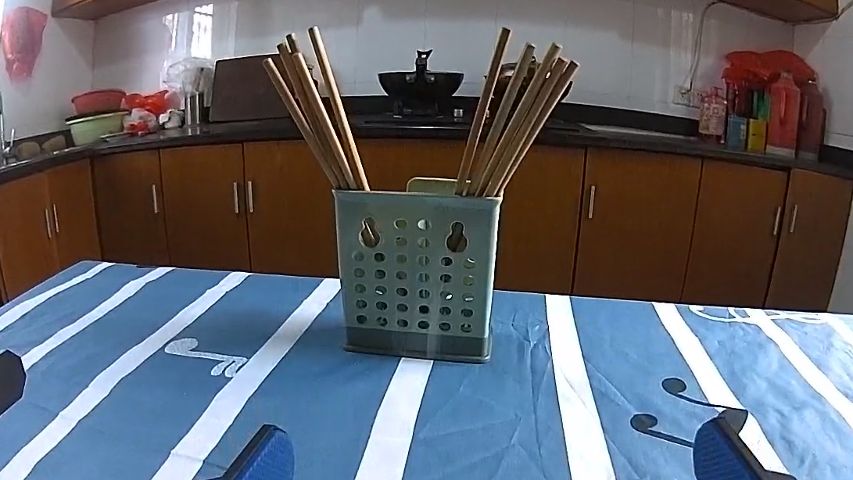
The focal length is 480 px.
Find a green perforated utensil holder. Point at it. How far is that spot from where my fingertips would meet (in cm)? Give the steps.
Where the fingertips would meet: at (500, 420), depth ≈ 12.9 cm
Green perforated utensil holder: at (419, 250), depth ≈ 38.0 cm
Ahead = object depth - fingertip depth = 38.0 - 12.9 = 25.1 cm
Right of the fingertips ≈ -6.2 cm
Down from the fingertips ≈ -6.6 cm
Straight-line distance = √(ahead² + right² + down²) = √(25.1² + (-6.2)² + (-6.6)²) = 26.7 cm
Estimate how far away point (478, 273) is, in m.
0.388
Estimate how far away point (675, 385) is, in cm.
39.9
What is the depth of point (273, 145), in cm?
143.8
